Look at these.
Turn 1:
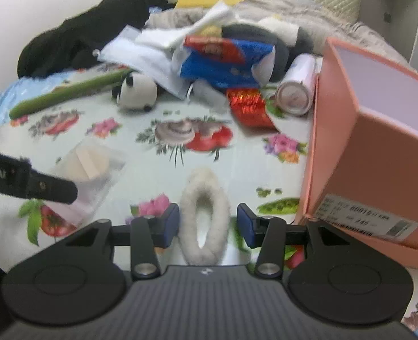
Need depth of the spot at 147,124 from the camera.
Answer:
28.1 centimeters.
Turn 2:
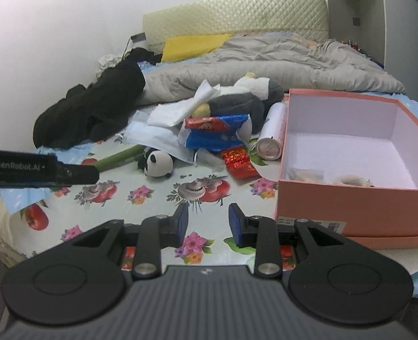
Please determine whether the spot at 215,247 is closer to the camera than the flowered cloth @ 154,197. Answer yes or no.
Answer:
Yes.
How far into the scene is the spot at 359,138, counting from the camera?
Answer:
43.3 centimeters.
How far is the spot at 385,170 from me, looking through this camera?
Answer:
33.5 centimeters.
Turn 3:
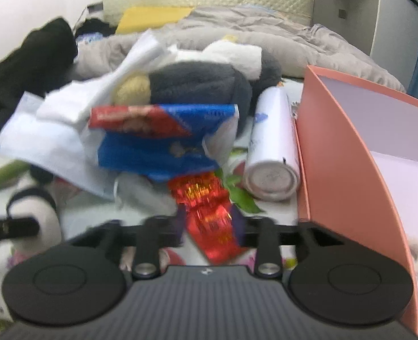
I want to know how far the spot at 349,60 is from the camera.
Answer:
50.3 centimeters.
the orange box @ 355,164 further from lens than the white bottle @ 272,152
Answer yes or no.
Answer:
No.
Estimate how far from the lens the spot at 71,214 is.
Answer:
20.0 centimeters.
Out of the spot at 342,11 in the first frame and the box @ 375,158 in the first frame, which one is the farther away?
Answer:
The spot at 342,11 in the first frame.
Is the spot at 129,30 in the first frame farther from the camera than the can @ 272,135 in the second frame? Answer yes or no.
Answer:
No.
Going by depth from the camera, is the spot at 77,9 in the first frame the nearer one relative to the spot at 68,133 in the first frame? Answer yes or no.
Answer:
No.
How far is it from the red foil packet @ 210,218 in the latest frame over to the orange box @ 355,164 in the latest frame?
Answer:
13.6 centimeters.
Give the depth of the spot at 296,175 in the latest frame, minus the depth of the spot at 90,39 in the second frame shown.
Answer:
-130.5 centimeters.
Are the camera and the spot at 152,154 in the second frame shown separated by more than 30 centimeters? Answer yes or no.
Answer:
Yes.
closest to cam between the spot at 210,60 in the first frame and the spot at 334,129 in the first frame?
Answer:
The spot at 334,129 in the first frame.
